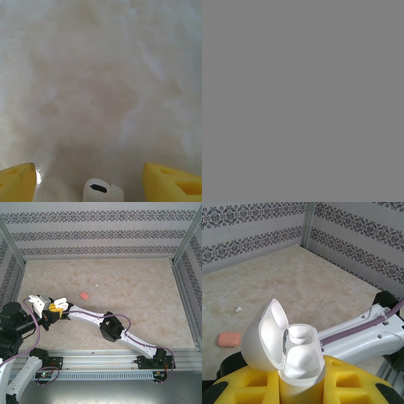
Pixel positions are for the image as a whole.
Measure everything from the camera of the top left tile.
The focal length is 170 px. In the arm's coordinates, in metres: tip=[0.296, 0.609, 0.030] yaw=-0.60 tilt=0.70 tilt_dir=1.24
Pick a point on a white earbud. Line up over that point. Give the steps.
White earbud: pixel (102, 195)
Going straight down, the gripper lands at: (92, 169)
Offset right in the picture ~ 0.006 m
Offset up in the picture ~ -0.013 m
Picture right, in the arm's axes = (cos(yaw), sin(yaw)) = (cos(-0.60), sin(-0.60)) = (0.825, -0.565)
Picture up, in the arm's axes = (-sin(yaw), cos(yaw)) = (0.565, 0.825)
Move = offset right * picture right + offset up * picture up = 0.006 * (0.825, -0.565) + (-0.013) * (0.565, 0.825) = (-0.002, -0.014) m
New position = tip + move = (0.296, 0.609) + (-0.002, -0.014) = (0.294, 0.595) m
Length of the move = sqrt((-0.002)**2 + (-0.014)**2) = 0.014 m
Lined up already (within 0.02 m)? 0.014 < 0.02, so yes
